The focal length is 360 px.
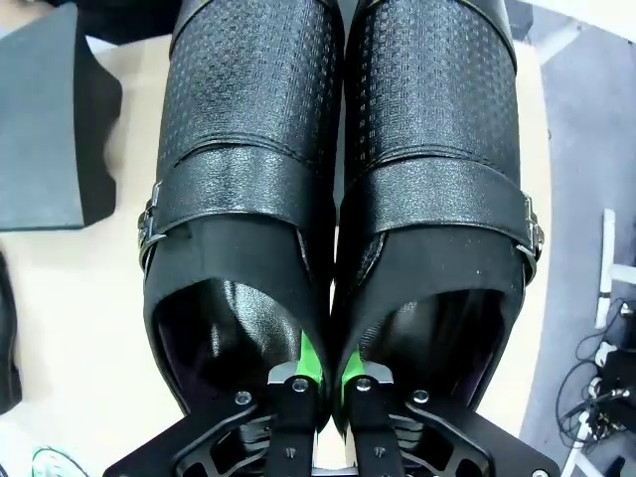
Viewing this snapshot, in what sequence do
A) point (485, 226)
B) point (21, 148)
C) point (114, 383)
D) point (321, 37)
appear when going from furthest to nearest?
point (114, 383) > point (21, 148) > point (321, 37) > point (485, 226)

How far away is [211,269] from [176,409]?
14.71 inches

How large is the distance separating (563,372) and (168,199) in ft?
5.20

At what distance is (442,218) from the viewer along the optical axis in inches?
3.75

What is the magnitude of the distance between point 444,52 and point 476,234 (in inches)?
2.55

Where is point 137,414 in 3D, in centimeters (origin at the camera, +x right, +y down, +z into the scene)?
(-23.6, 22.0, 39.1)

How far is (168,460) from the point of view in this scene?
7.1 cm

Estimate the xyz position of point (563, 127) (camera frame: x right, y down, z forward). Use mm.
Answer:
(960, -463, 1123)

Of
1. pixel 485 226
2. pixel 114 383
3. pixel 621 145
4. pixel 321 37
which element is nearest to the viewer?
pixel 485 226

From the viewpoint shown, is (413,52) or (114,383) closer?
(413,52)

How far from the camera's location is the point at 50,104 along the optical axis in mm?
284

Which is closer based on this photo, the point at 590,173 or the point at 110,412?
the point at 110,412

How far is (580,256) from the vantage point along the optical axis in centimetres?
113.9

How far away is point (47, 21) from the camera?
254mm

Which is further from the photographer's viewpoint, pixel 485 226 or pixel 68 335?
pixel 68 335

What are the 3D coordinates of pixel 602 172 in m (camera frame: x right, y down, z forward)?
(1.155, -0.299, 1.115)

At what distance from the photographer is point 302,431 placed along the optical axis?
0.08m

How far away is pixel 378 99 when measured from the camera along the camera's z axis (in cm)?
11.4

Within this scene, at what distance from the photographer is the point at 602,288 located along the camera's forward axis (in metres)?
1.11

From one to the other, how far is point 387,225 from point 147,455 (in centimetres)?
9.0

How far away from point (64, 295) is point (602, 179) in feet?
5.55

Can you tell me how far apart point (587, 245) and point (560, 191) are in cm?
24.9

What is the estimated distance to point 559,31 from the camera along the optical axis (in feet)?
1.73
